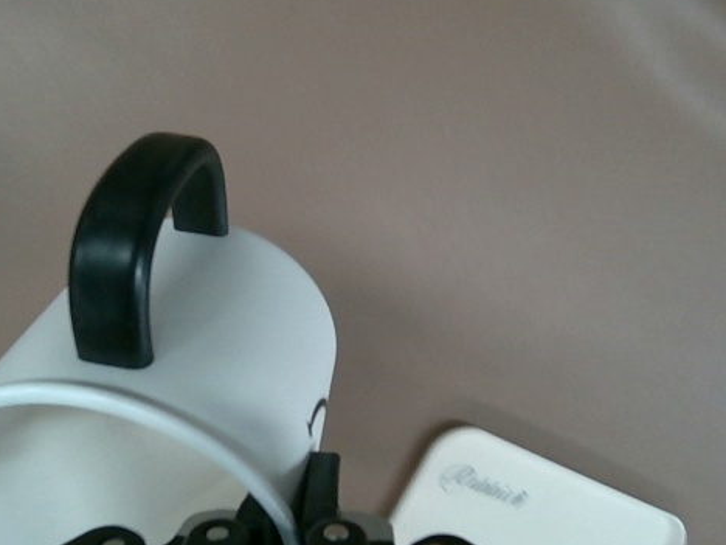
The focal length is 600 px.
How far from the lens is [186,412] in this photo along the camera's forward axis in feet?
0.404

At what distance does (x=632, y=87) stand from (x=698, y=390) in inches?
11.42

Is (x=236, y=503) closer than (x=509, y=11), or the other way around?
(x=236, y=503)

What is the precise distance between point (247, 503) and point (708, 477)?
613 mm

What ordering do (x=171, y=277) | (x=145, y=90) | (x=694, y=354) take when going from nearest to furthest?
1. (x=171, y=277)
2. (x=145, y=90)
3. (x=694, y=354)

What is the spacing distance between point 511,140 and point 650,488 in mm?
365

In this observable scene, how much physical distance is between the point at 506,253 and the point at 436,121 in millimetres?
119

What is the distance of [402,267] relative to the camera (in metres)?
0.461

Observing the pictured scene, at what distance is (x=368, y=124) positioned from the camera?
1.418ft

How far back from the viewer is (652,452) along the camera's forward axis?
0.573 m

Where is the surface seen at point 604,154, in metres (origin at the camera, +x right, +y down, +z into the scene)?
(0.194, -0.095, 0.495)

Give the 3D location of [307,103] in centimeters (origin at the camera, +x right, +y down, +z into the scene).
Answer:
(-3.8, -11.7, 41.6)

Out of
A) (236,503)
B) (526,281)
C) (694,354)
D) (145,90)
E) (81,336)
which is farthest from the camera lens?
(694,354)

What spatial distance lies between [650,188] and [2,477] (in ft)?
1.666

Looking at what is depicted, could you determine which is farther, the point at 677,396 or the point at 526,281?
the point at 677,396

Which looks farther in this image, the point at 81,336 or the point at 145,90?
the point at 145,90

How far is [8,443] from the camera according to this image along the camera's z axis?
161 mm

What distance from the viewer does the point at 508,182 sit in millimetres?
474

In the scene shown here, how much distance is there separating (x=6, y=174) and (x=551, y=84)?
1.282 ft

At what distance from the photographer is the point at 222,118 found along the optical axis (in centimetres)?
40.1

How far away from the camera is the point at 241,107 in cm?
40.3

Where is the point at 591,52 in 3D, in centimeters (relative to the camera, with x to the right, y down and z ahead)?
(17.6, -17.0, 47.3)

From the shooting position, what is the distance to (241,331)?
0.152m
